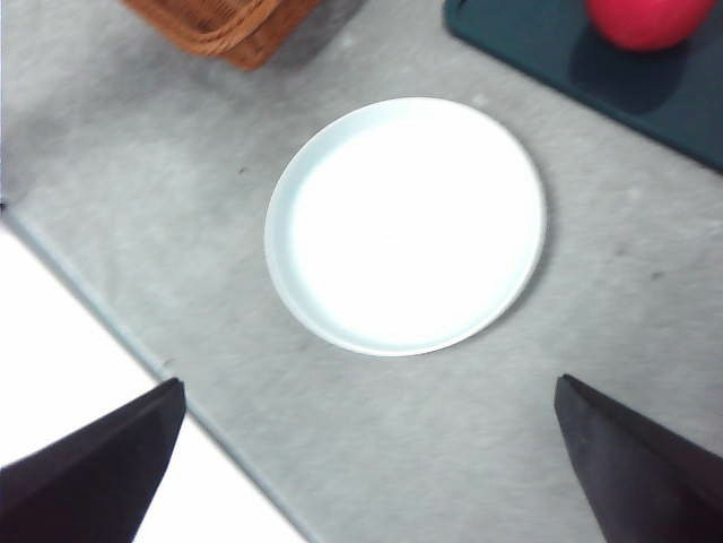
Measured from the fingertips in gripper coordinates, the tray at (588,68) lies 15.1 centimetres to the right, 7.4 centimetres up and 27.9 centimetres forward.
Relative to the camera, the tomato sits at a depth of 31.5 centimetres.
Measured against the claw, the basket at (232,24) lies left.
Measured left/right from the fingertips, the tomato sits 17.1 centimetres to the right.
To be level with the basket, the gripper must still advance 30.9 centimetres.
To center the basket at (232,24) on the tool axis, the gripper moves 10.1 centimetres to the left and 10.4 centimetres up.
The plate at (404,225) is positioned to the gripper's right.
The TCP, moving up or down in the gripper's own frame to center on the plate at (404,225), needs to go 2.7 centimetres down.
